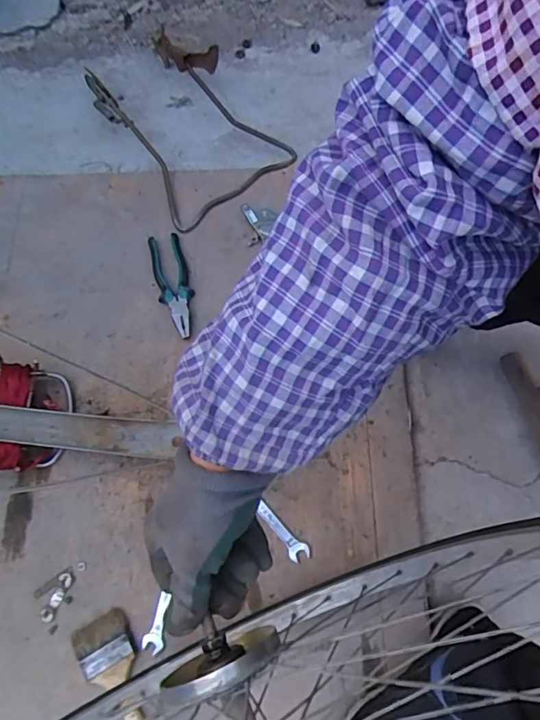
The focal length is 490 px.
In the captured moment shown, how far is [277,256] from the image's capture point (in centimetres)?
27.4

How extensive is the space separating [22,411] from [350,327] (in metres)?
0.60

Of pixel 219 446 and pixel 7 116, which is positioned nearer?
pixel 219 446

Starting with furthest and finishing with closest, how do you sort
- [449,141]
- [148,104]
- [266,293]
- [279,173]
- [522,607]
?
[148,104] → [279,173] → [522,607] → [266,293] → [449,141]

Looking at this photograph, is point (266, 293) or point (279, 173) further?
point (279, 173)

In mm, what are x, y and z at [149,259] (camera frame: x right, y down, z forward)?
(-207, -173, 846)

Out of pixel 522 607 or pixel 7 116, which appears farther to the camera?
pixel 7 116

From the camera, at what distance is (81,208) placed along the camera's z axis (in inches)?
35.27

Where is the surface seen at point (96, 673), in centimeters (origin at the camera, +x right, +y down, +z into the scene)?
(-22.3, 40.4, 63.2)

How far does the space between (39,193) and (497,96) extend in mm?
904

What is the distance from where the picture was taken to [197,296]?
0.82 meters

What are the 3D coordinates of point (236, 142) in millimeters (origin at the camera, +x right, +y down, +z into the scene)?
(-66, -429, 968)

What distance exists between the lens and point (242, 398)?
289mm

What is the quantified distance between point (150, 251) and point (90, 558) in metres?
0.50

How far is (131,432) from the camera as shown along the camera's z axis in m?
0.68

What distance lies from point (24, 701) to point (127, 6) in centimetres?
129.4

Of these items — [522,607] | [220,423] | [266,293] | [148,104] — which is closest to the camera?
[266,293]

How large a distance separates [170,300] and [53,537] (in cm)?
39.3

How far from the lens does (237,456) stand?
0.31 meters

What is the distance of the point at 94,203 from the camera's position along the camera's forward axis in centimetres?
90.3

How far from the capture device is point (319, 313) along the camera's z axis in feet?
0.88

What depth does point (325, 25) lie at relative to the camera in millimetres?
1075

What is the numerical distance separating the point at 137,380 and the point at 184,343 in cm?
9.6
